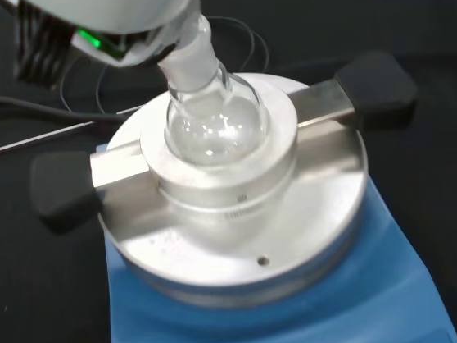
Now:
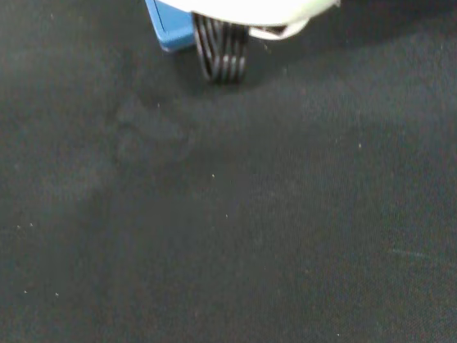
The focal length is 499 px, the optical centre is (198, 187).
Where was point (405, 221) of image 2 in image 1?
out of view
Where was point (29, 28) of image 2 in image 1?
out of view
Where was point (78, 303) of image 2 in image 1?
out of view
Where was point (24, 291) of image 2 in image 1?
out of view
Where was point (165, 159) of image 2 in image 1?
out of view
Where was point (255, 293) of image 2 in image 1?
out of view
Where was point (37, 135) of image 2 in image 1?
out of view
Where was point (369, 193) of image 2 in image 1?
out of view
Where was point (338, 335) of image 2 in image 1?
out of view
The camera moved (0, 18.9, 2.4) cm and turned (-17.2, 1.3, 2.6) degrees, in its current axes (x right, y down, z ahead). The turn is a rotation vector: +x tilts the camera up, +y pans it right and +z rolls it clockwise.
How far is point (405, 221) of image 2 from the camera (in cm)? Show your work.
In image 1: out of view, so can't triangulate
Estimated depth ~ 20.5 cm
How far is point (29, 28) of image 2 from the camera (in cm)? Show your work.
In image 1: out of view, so can't triangulate
Estimated depth ~ 26.7 cm
